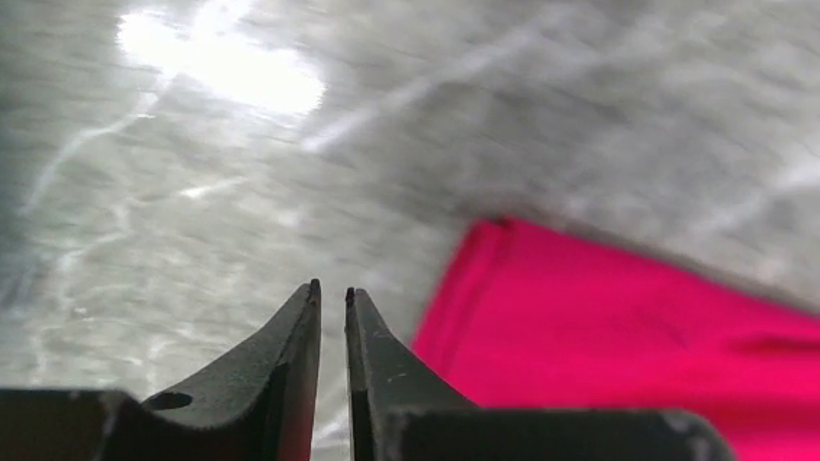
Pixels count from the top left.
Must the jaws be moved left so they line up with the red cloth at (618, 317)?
No
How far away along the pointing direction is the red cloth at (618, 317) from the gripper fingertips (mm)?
The forward distance from the fingertips along the gripper's pointing direction to the red cloth at (618, 317) is 20mm.
